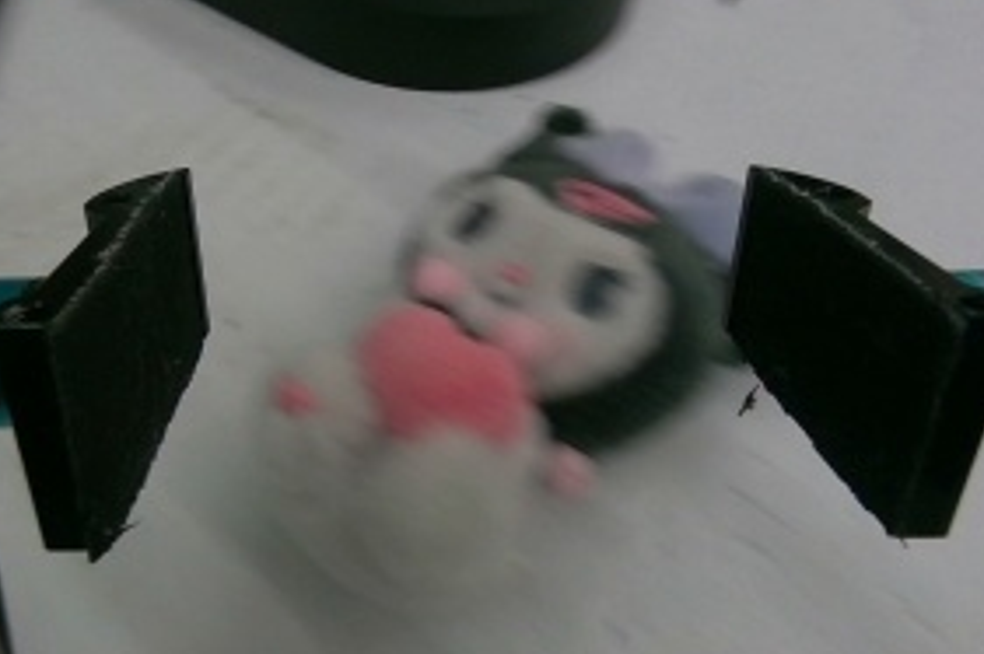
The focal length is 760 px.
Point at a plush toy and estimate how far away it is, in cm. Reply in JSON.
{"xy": [544, 337], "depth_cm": 13.9}
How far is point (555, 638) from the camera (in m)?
0.149
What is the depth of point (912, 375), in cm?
7.6
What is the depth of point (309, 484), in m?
0.125
